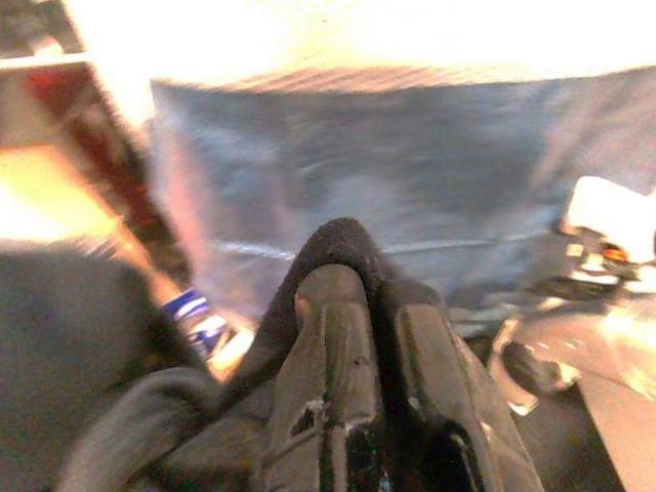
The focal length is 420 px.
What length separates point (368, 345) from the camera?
6.6 cm

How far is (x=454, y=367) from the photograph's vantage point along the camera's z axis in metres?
0.064

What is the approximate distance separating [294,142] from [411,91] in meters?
0.085

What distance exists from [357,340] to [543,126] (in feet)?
0.995

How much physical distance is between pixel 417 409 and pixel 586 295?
43.5 cm

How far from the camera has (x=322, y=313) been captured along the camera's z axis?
0.234 ft

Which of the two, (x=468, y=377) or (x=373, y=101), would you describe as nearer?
(x=468, y=377)

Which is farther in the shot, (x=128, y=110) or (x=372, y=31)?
(x=128, y=110)

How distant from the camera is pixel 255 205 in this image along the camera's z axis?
0.348m

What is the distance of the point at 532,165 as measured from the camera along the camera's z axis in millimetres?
344

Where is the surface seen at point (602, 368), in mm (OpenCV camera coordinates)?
(259, 118, 397)

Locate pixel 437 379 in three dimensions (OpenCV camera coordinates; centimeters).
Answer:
(1.6, 2.0, 6.1)

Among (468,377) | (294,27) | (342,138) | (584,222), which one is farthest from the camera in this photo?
(584,222)

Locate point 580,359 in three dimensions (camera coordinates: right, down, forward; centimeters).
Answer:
(25.4, 11.6, 42.3)

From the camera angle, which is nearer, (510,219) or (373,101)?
(373,101)

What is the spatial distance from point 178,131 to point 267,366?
0.227 meters

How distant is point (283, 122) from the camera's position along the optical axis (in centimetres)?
26.9

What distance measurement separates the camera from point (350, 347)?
0.209ft

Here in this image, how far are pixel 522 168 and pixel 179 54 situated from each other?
27.1cm

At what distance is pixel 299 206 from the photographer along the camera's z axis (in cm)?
34.6

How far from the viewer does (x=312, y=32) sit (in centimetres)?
20.4

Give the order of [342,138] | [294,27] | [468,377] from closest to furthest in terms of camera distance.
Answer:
[468,377], [294,27], [342,138]

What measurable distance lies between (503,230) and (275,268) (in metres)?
0.232
